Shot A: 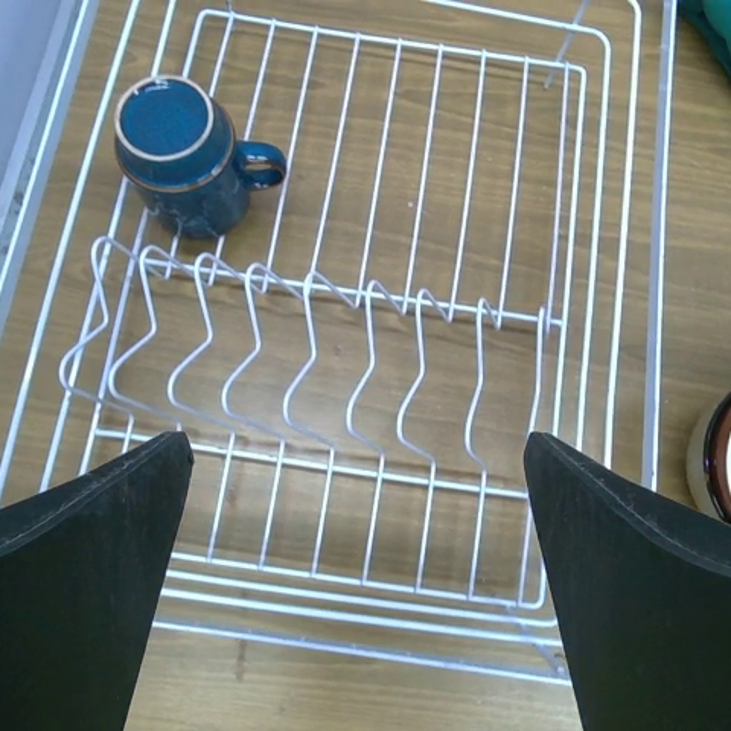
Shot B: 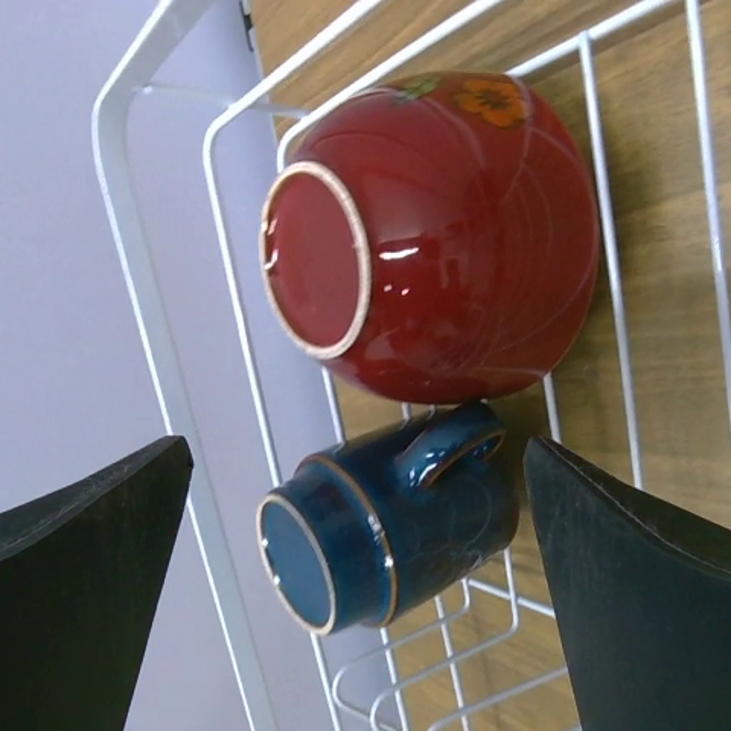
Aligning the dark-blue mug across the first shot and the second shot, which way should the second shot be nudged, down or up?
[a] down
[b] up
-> b
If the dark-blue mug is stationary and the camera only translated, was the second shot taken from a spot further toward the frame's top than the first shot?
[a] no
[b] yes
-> b
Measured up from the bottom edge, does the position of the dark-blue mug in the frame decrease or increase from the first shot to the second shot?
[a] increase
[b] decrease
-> b
